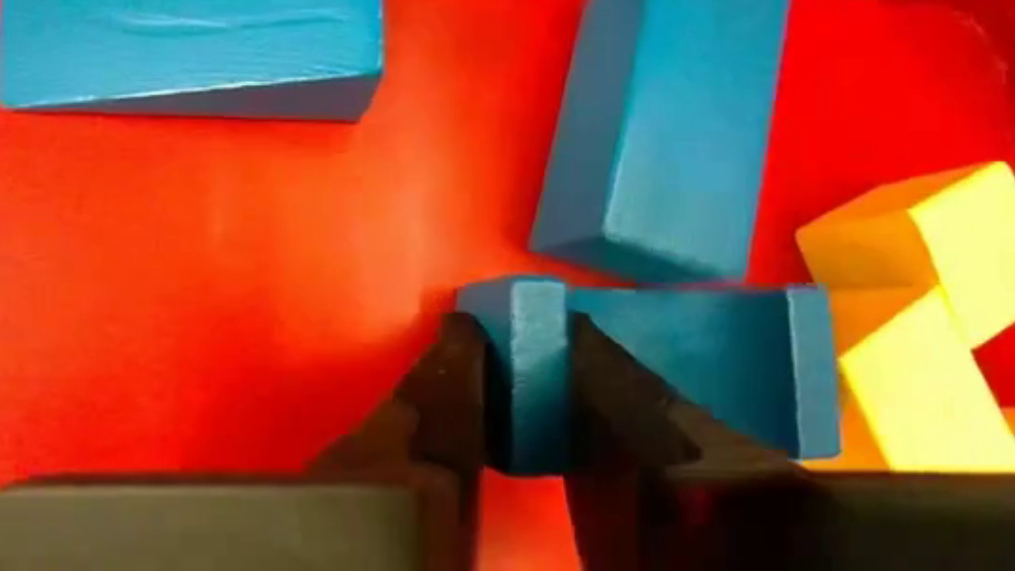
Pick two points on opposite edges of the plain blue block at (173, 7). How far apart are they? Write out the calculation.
Real size ≈ 6.3 cm
Edge pixels: (0, 7), (380, 7)
Apparent size = 380 - 0 = 380 px
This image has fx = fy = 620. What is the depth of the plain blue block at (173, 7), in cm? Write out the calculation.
Distance = focal length × real size / apparent size = 620 × 6.3 / 380 = 10.3 cm
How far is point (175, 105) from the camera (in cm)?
10.3
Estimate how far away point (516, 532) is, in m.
0.118
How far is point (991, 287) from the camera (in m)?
0.121
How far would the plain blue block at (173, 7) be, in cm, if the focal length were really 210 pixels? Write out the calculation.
Distance = focal length × real size / apparent size = 210 × 6.3 / 380 = 3.5 cm
